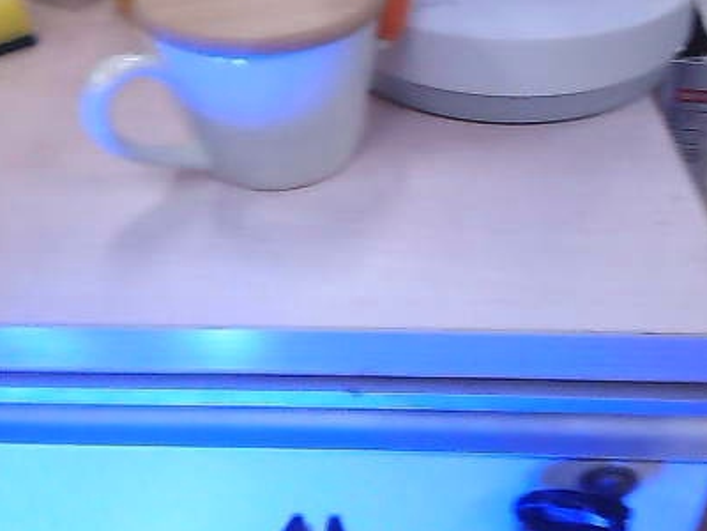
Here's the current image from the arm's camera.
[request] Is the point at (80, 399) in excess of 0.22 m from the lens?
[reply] yes
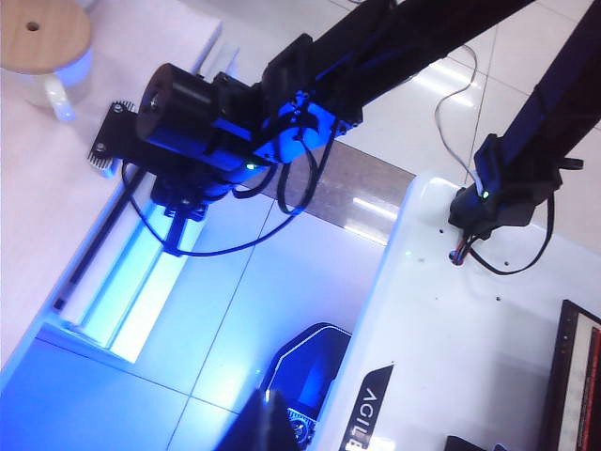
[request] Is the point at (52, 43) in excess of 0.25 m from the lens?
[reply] yes
